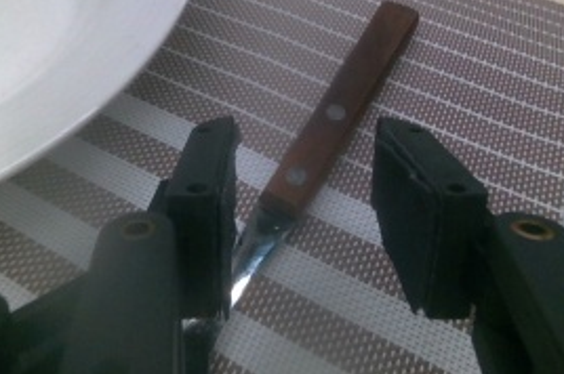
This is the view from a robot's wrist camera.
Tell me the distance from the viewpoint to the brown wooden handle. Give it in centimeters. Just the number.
14.0
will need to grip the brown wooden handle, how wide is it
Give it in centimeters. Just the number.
1.3
